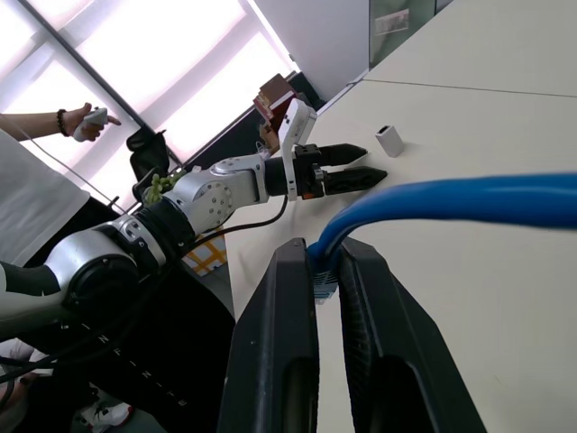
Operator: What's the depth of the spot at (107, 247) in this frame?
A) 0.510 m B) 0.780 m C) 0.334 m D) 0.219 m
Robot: C
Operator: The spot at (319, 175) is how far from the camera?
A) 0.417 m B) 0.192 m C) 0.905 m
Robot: A
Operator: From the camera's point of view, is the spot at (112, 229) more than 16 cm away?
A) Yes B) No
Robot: A
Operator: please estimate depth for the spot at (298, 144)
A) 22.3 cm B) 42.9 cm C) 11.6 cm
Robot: B
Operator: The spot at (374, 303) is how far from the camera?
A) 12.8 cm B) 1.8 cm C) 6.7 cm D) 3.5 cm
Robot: C
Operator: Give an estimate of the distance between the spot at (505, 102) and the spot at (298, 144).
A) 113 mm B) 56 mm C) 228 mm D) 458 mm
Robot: C
